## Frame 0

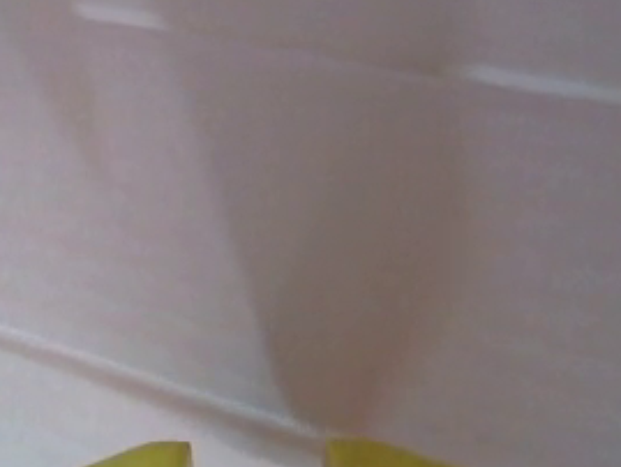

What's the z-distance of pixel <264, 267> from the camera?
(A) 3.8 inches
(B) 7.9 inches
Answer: (A) 3.8 inches
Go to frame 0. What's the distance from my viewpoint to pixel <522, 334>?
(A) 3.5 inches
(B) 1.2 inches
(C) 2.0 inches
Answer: (A) 3.5 inches
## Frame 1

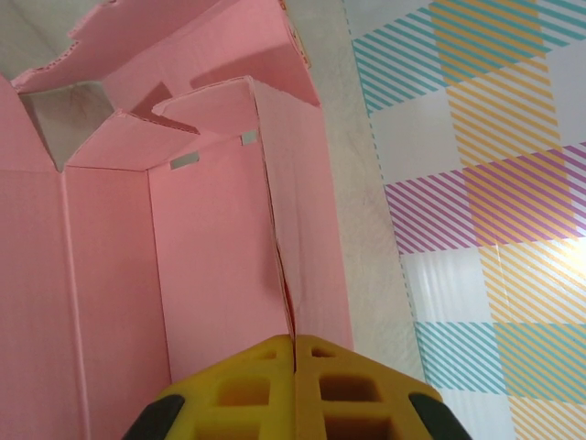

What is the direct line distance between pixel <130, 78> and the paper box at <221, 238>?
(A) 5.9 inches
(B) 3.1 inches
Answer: (B) 3.1 inches
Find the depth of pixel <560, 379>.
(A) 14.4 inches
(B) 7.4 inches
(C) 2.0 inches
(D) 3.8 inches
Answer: (A) 14.4 inches
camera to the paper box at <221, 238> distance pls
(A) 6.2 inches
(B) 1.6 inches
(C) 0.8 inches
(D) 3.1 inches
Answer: (A) 6.2 inches
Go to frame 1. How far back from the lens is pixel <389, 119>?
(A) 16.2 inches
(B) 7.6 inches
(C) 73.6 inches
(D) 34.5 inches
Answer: (A) 16.2 inches
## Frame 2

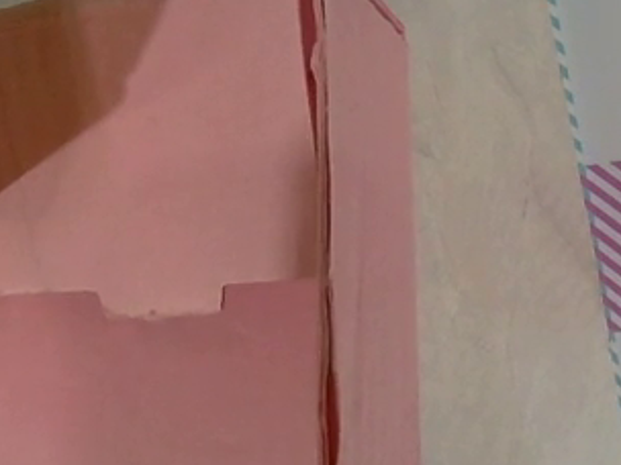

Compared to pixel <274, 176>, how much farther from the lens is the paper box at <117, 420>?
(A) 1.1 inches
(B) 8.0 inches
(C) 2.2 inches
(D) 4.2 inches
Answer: (C) 2.2 inches
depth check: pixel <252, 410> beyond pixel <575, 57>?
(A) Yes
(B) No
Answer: (B) No
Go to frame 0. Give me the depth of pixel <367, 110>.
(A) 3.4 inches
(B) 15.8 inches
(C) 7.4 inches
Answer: (A) 3.4 inches
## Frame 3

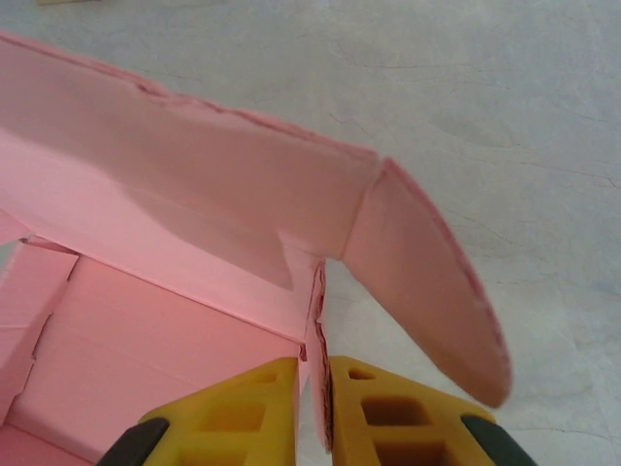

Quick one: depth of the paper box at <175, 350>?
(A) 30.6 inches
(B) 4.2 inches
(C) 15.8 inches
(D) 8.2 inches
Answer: (D) 8.2 inches
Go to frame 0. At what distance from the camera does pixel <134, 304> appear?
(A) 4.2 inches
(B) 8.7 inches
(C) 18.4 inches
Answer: (A) 4.2 inches
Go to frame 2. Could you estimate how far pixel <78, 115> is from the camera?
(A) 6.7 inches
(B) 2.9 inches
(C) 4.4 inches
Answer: (C) 4.4 inches
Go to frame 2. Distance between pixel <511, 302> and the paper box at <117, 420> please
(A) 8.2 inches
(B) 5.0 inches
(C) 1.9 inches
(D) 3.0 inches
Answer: (A) 8.2 inches
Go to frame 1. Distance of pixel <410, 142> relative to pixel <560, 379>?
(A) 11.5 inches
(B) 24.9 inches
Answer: (A) 11.5 inches
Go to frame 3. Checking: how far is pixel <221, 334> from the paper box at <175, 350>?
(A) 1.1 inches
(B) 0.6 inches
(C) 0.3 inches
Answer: (A) 1.1 inches
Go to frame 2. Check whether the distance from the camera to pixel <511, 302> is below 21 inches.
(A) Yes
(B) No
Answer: (A) Yes
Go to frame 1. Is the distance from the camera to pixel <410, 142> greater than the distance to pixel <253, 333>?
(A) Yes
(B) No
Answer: (A) Yes
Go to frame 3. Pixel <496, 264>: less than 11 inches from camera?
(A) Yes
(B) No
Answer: (A) Yes
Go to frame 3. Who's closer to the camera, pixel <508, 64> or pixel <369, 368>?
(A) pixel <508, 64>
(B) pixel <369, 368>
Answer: (B) pixel <369, 368>
